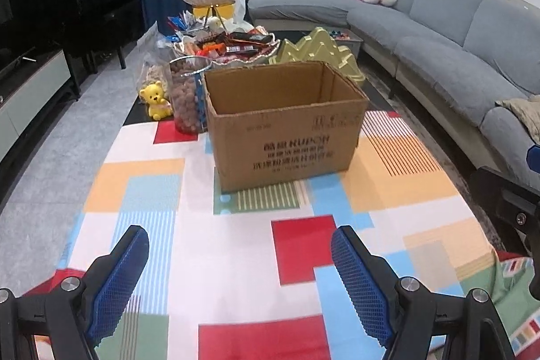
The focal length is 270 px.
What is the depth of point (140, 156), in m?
0.523
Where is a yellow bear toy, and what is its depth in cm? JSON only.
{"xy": [152, 93], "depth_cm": 58.5}
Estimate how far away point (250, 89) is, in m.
0.481
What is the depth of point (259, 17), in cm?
186.3
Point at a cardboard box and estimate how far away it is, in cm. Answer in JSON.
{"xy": [281, 123], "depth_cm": 36.3}
